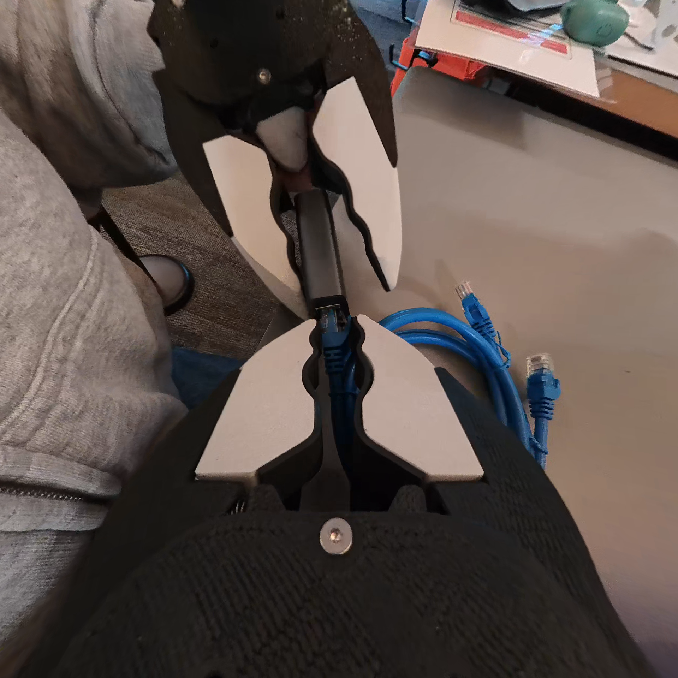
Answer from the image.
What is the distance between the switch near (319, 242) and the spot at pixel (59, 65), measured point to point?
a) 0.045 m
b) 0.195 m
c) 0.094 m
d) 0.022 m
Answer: b
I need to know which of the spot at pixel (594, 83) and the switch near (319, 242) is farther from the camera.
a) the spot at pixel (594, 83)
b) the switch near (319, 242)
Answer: a
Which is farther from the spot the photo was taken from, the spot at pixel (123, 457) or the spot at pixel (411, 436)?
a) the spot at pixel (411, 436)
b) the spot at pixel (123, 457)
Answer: b
